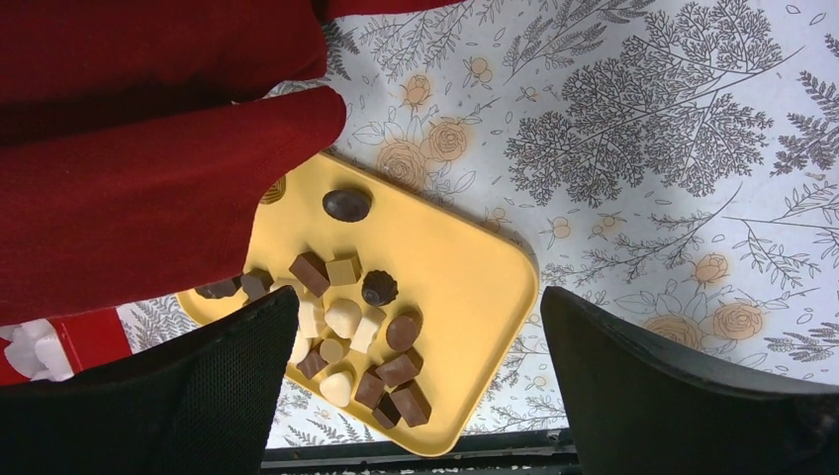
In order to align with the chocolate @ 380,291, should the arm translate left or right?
left
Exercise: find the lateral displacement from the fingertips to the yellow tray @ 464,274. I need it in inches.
1.2 right
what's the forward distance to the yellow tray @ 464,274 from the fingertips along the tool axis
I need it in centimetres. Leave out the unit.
10.5
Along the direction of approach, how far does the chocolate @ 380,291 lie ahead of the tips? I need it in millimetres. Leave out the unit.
103
